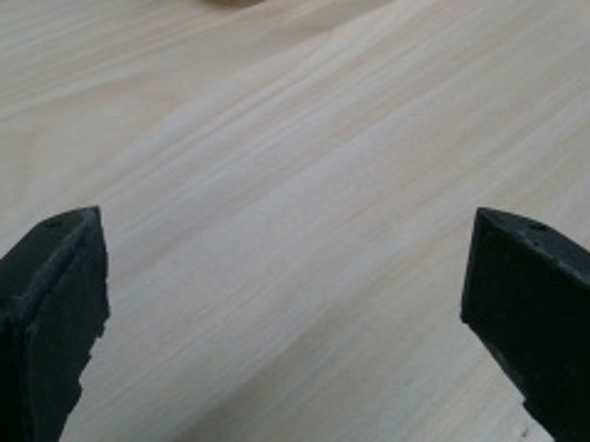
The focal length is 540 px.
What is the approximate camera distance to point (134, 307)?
0.503ft

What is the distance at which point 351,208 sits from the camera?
0.619 feet

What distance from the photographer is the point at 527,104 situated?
23.7 cm

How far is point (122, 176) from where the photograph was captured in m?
0.17

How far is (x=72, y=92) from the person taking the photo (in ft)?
0.61

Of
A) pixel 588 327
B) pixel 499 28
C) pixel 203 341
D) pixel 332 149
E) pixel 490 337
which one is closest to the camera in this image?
pixel 588 327

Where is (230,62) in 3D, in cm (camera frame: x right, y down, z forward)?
(-2.6, -6.4, 21.3)

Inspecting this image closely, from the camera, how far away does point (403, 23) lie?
249 mm

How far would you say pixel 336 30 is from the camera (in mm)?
236

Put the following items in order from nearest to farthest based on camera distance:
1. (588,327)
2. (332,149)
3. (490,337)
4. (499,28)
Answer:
(588,327)
(490,337)
(332,149)
(499,28)

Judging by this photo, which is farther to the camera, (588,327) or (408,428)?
(408,428)

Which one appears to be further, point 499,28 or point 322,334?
point 499,28

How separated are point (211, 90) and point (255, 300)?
0.09 metres

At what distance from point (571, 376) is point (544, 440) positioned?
96 millimetres

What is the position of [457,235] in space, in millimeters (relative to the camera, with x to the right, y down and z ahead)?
(56, 5, 193)

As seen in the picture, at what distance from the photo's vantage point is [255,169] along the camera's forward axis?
188 millimetres

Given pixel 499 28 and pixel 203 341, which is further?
pixel 499 28

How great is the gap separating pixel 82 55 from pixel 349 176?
11.2cm

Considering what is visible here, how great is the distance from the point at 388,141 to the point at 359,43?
0.178ft

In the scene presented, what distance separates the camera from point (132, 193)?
0.564ft

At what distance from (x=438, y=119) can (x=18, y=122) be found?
0.522 ft

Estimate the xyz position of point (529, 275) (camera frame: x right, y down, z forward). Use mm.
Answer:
(37, 8, 88)

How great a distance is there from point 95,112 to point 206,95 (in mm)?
42
